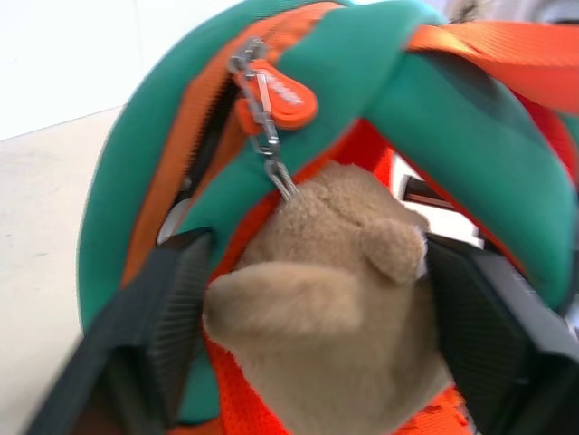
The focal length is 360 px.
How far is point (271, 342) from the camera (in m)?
0.08
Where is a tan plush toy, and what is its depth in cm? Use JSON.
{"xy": [336, 299], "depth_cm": 7.8}
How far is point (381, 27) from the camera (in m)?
0.10
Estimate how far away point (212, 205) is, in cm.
9.9
